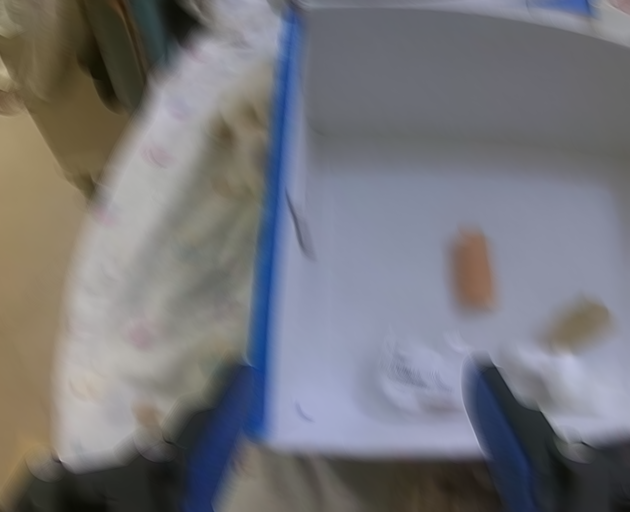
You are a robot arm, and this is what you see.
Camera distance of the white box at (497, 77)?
It's 235 mm away.
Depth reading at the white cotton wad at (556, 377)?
Its depth is about 209 mm.
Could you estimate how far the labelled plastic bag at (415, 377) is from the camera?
228 mm from the camera.
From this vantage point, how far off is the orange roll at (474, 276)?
Roughly 247 mm from the viewpoint.
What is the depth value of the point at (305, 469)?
It's 212 mm away.
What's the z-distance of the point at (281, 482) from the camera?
About 208 mm.
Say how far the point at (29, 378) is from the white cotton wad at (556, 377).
It's about 1039 mm.
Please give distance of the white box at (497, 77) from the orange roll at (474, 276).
Around 138 mm, point to point.
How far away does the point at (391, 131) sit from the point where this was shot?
The point at (391, 131) sits about 304 mm away.
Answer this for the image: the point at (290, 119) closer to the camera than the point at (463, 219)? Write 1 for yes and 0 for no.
1
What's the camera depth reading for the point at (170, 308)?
Roughly 278 mm from the viewpoint.
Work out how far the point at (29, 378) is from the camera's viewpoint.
I'd say 766 mm.
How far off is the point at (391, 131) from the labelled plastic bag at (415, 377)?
Approximately 188 mm.
